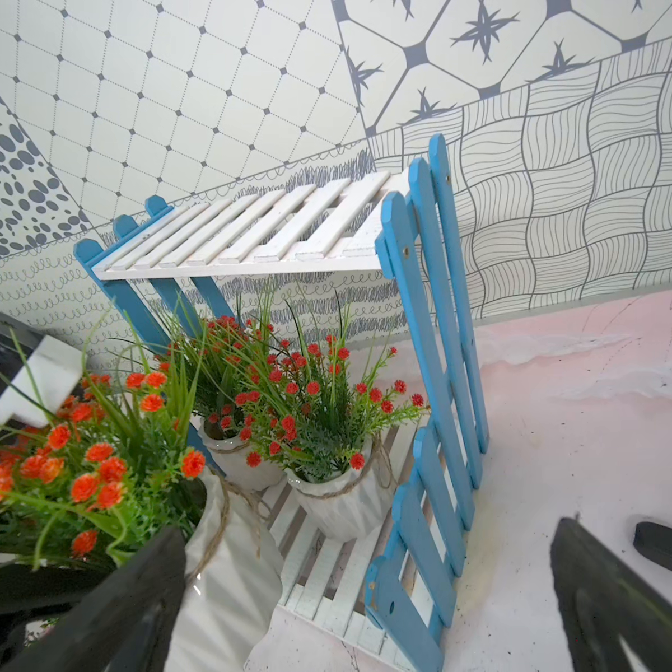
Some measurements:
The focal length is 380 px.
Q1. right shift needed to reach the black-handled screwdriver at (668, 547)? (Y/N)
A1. Y

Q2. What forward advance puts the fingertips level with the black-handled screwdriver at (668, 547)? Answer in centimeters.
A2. approximately 12.0 centimeters

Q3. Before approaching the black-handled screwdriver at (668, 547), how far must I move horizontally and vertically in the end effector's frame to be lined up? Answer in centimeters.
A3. 22.4 centimeters right / 16.9 centimeters down

